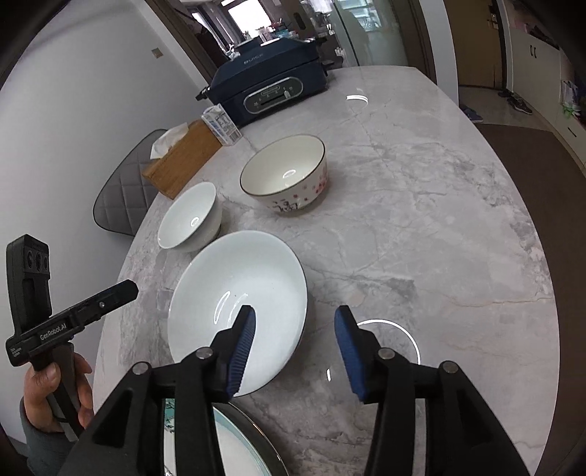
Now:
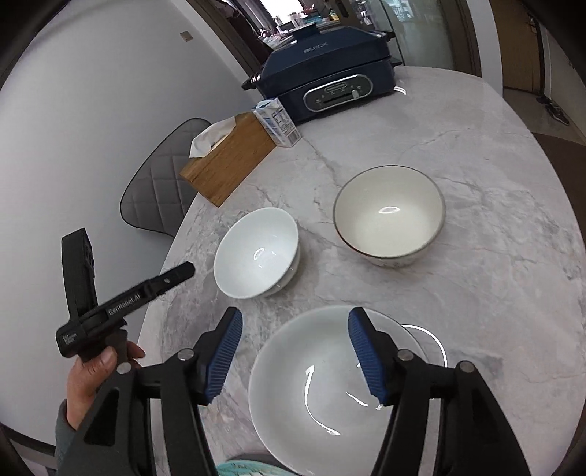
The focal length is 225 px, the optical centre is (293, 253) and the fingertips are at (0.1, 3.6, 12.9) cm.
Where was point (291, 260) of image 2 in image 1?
[207, 213]
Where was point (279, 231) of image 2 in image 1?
[206, 200]
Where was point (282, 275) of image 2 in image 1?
[200, 225]
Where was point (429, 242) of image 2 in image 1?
[308, 179]
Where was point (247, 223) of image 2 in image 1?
[185, 198]
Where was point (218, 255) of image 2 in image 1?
[162, 223]
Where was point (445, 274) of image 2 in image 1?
[342, 213]
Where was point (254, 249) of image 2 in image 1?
[190, 217]
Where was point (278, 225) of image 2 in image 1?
[206, 195]
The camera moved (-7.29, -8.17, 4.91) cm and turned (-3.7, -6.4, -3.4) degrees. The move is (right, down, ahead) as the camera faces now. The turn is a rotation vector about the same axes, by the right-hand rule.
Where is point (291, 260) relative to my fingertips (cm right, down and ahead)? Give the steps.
In image 1: (207, 213)
Lens distortion: small
Without the rotation = (207, 213) rotated by (3.7, 6.4, 3.4) degrees = (237, 195)
Disparity in y = 195 − 260 = -65 px
Pixels from centre = 195 − 253 = -58 px
Depth = (focal length × move down − pixels from centre × move ahead) ÷ disparity = (225 × (-8.17) − (-58) × 4.91) ÷ (-65) = (-1838.25 − (-284.78)) ÷ (-65) = -1553.47 ÷ (-65) = 23.9 cm
Right of the camera = (x − centre x) × depth ÷ focal length = (291 − 293) × 23.9 ÷ 225 = -0.2 cm
Down from the camera = (y − centre y) × depth ÷ focal length = (260 − 253) × 23.9 ÷ 225 = 0.7 cm
From the fingertips = (right, down, depth) − fingertips = (-0.2, 0.7, 23.9) − (0.1, 3.6, 12.9) = (-0.3, -2.9, 11.0) cm
If I closed now, would that point be between the fingertips? no
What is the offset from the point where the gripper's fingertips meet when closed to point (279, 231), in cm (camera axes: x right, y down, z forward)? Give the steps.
In image 1: (206, 200)
Lens distortion: too large to triangulate
Depth ≈ 28.9 cm
Right of the camera = (x − centre x) × depth ÷ focal length = (279 − 293) × 28.9 ÷ 225 = -1.8 cm
Down from the camera = (y − centre y) × depth ÷ focal length = (231 − 253) × 28.9 ÷ 225 = -2.8 cm
From the fingertips = (right, down, depth) − fingertips = (-1.8, -2.8, 28.9) − (0.1, 3.6, 12.9) = (-1.9, -6.4, 16.0) cm
If I closed now, would that point be between the fingertips? no
